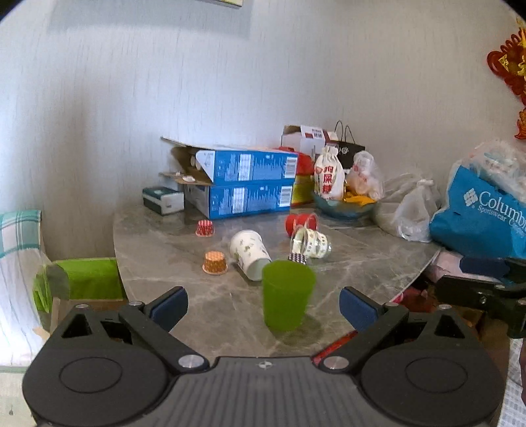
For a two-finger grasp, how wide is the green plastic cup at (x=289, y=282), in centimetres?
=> Probably around 6.2 cm.
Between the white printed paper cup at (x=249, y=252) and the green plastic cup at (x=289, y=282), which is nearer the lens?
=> Should be the green plastic cup.
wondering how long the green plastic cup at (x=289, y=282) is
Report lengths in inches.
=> 4.0 in.
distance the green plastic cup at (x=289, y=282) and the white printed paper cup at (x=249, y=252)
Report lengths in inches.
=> The distance is about 5.6 in.
